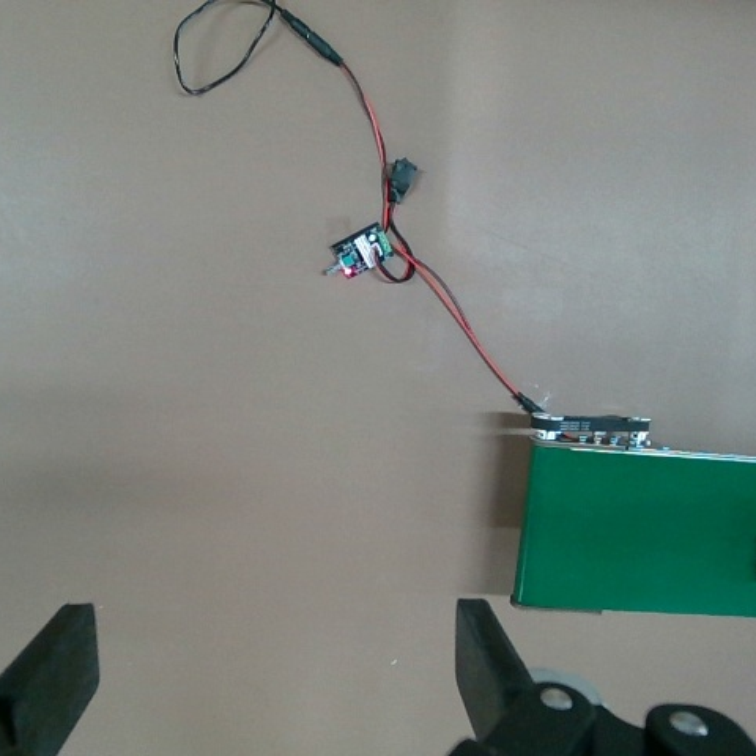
Query: whats the distance to the small circuit board at pixel (x=361, y=251) from the gripper fingers
I need it in mm. Just the number.
Result: 445
